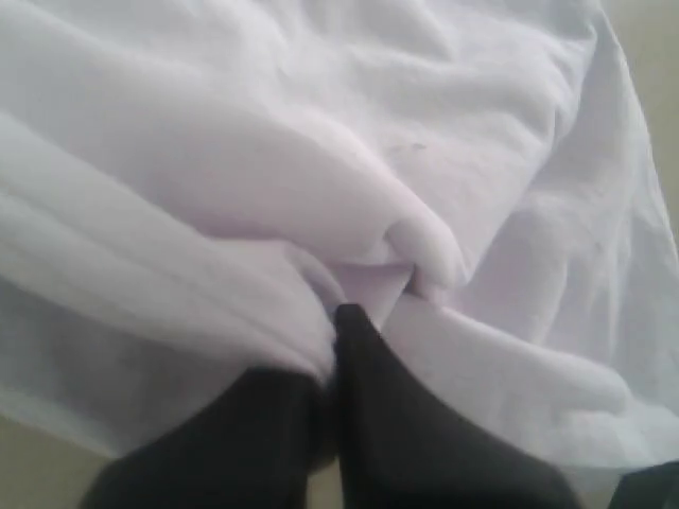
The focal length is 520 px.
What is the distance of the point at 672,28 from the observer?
0.290 meters

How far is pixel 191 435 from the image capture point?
0.067 m

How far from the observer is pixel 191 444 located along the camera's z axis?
65mm

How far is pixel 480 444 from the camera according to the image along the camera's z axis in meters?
0.065

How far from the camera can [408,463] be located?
0.202ft
